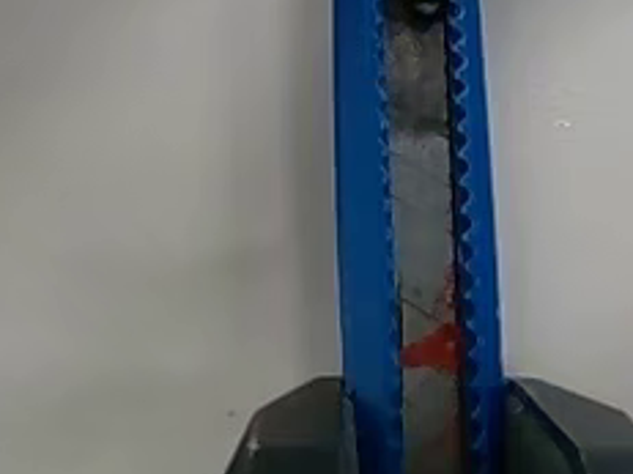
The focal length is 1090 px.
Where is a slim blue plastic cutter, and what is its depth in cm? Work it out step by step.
Location: (412, 275)
Opposite edges: (339, 253), (495, 247)
Apparent size = √((495 - 339)² + (253 - 247)²) = 156 px
Real size ≈ 1.4 cm
Distance from the camera = focal length · real size / apparent size = 1090 · 1.4 / 156 = 9.8 cm
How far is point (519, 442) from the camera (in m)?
0.088
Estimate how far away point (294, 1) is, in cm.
11.3
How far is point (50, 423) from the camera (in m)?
0.102
